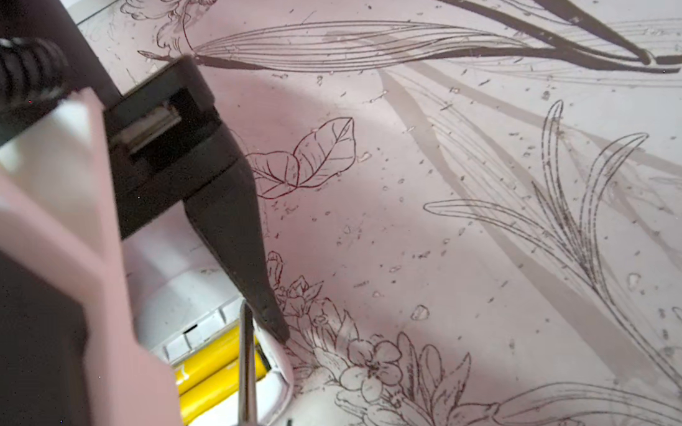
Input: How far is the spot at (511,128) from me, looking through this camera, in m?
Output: Roughly 0.202 m from the viewpoint.
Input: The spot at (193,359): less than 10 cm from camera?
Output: No.
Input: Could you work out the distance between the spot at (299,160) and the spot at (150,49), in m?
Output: 0.139 m
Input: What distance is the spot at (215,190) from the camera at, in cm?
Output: About 11.4 cm from the camera.
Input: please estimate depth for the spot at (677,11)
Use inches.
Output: The camera is 8.6 in from the spot at (677,11).
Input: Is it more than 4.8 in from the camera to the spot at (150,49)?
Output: Yes.
